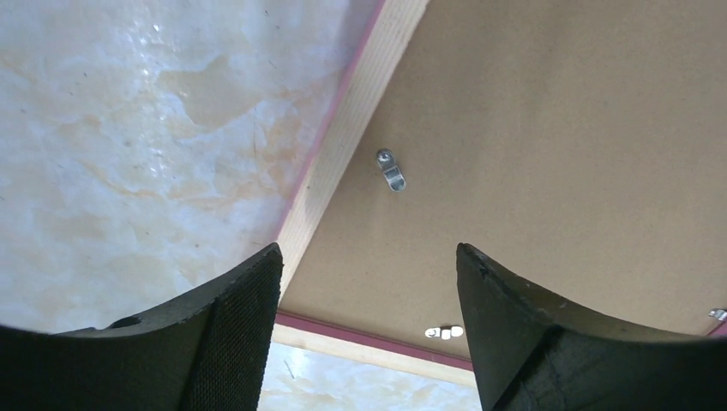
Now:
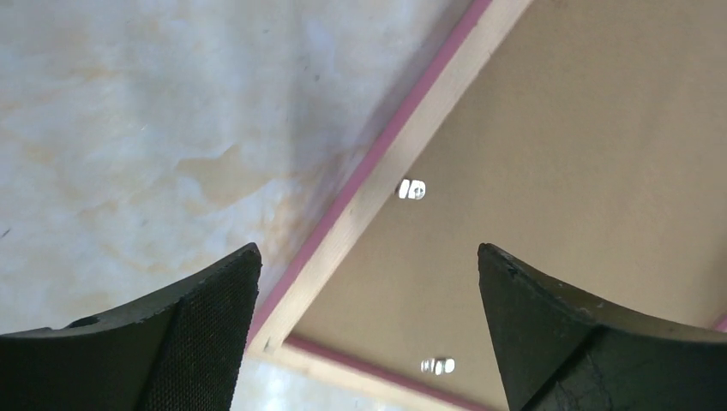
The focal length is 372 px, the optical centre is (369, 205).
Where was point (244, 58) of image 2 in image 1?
out of view
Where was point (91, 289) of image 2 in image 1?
[79, 213]
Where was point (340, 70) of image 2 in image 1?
out of view
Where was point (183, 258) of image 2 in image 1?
[170, 184]
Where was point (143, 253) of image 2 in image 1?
[129, 176]
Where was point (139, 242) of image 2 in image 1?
[124, 164]
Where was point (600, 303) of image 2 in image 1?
on the gripper
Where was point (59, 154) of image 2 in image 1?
[30, 59]
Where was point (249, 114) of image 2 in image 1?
[234, 19]
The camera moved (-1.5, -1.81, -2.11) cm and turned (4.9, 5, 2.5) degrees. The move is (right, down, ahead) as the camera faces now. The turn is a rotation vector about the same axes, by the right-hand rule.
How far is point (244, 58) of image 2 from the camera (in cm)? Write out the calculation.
Match in image 1: out of view, so can't triangulate
Depth by eye ≈ 16.2 cm
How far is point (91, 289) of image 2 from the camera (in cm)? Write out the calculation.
Match in image 1: (79, 213)
Lens distortion: small
With the camera's turn undone = (79, 213) rotated by (-4.9, -5, -2.5) degrees = (22, 261)
Disparity in x = 22 − 91 = -69 px
Pixels from centre = 22 − 369 = -347 px
Depth = (focal length × move right − pixels from centre × move ahead) ÷ disparity = (372 × (-1.5) − (-347) × (-2.11)) ÷ (-69) = (-558 − 732.17) ÷ (-69) = -1290.17 ÷ (-69) = 18.7 cm
